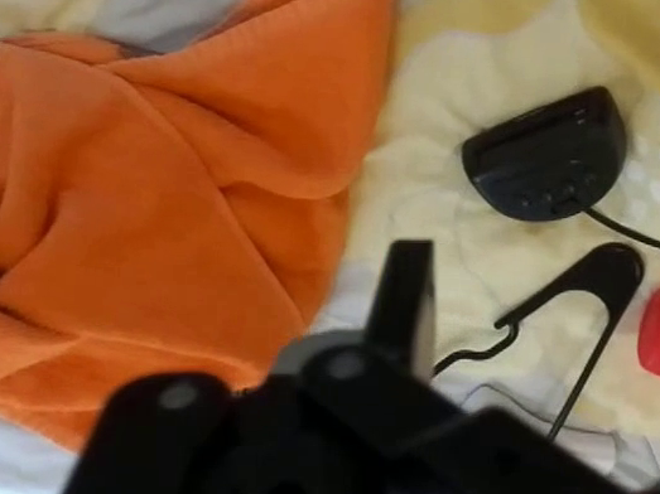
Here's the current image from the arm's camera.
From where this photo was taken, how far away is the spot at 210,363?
59.0 cm
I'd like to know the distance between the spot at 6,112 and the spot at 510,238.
30.9 cm
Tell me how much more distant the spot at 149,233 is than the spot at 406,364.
43.4 cm
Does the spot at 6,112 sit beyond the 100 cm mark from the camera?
no
